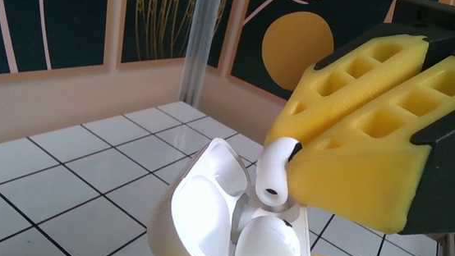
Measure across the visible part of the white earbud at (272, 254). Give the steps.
True span ~ 1.5 cm
Edge pixels: (235, 254), (300, 254)
Span in pixels = 300 - 235 = 65 px
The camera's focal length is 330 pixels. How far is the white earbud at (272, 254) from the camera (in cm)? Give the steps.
Distance = focal length * true span / span in pixels = 330 * 1.5 / 65 = 7.6 cm
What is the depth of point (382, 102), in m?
0.10
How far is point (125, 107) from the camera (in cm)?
74.6
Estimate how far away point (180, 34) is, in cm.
79.3
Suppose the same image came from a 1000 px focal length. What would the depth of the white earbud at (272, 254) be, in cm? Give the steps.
Distance = focal length * true span / span in pixels = 1000 * 1.5 / 65 = 23.1 cm
